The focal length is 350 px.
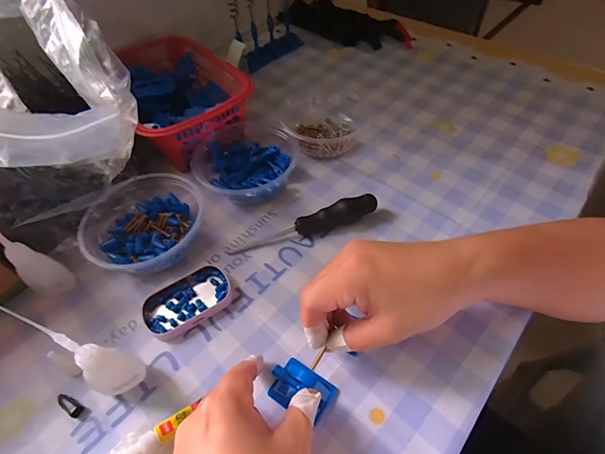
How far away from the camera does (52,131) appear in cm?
22.8

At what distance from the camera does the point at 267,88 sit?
540mm

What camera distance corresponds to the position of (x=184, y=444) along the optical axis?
7.70 inches

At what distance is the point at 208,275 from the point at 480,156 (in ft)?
1.121

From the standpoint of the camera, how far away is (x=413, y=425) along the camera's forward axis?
25.9 centimetres

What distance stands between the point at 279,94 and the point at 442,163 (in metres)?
0.257

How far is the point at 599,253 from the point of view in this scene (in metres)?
0.265

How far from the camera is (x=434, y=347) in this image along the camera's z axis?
0.293 meters

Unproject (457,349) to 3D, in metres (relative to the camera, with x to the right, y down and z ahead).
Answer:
(0.128, 0.101, 0.292)

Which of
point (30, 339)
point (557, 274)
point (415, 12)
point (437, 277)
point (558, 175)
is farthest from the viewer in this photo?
point (415, 12)

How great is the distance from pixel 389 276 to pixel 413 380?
0.107 m

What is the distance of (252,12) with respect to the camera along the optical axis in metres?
0.551

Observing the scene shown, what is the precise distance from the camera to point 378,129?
0.463 meters

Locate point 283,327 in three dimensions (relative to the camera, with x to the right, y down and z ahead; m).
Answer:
(-0.017, 0.088, 0.312)

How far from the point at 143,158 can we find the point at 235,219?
162 mm

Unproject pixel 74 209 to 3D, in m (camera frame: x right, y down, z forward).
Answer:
(-0.213, -0.016, 0.331)

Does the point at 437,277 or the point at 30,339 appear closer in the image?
the point at 437,277

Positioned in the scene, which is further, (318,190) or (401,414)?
(318,190)

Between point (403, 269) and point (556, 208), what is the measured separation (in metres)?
0.251

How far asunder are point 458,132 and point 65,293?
18.85 inches

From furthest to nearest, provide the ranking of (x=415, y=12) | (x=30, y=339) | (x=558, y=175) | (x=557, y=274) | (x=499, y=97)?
1. (x=415, y=12)
2. (x=499, y=97)
3. (x=558, y=175)
4. (x=30, y=339)
5. (x=557, y=274)

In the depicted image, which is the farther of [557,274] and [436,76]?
[436,76]

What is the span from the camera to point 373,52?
0.590 meters
